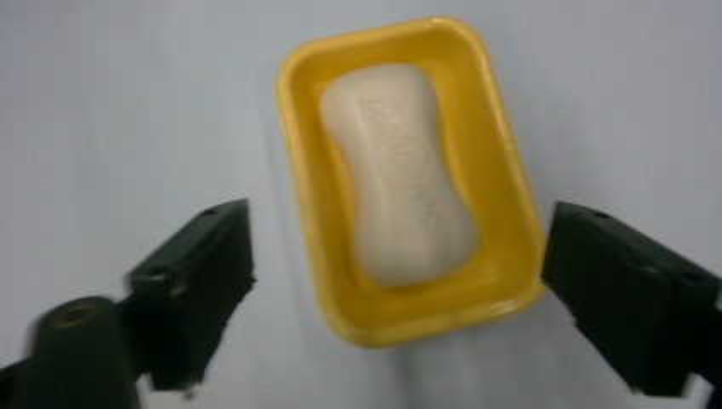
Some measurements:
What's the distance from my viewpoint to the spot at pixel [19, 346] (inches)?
6.7 in

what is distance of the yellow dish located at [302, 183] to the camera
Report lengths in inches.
5.9 in

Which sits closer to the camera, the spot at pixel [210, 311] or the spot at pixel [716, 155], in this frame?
the spot at pixel [210, 311]

